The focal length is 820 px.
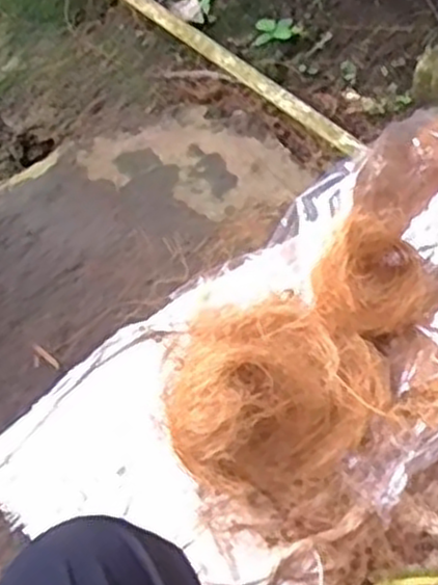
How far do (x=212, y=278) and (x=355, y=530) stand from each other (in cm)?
29.5

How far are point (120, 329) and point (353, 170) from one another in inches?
12.00

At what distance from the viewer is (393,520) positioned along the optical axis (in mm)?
765

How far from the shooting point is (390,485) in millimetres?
761

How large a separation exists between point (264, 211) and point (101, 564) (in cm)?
52.5

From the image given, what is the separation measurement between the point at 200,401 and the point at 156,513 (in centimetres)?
13.5

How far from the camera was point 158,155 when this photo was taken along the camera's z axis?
1.003 m

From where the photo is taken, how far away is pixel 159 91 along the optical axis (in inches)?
42.09

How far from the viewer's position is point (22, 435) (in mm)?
815

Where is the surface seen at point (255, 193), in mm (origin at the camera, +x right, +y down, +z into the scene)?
(44, -120, 976)

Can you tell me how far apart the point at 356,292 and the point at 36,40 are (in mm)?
638

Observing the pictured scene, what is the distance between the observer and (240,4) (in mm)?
1160

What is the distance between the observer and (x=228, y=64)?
3.303ft

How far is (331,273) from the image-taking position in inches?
30.74

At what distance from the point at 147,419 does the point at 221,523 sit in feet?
0.391

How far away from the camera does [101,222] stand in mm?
946

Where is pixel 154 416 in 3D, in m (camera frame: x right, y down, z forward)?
(-0.063, 0.117, 0.806)

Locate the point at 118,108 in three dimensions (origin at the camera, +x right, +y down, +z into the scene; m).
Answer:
(-0.131, -0.241, 1.050)
